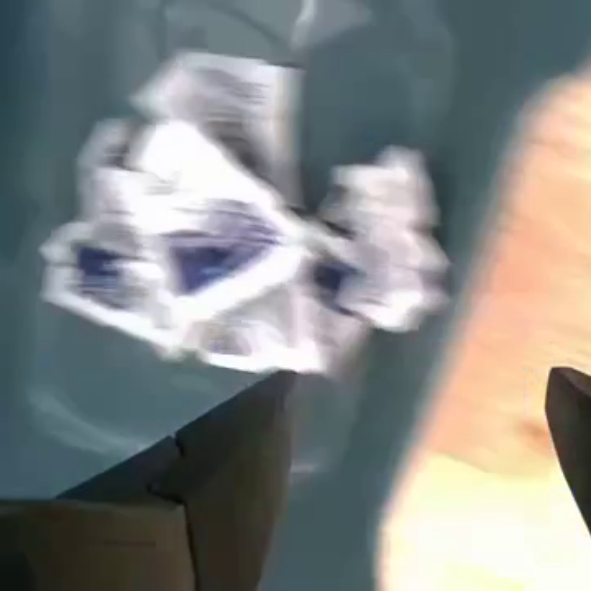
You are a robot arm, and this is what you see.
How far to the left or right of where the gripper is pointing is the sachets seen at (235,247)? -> Should be 50 mm to the left.
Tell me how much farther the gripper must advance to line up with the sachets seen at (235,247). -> Roughly 54 mm ahead of the tips.
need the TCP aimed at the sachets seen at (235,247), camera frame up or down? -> That's a move up.
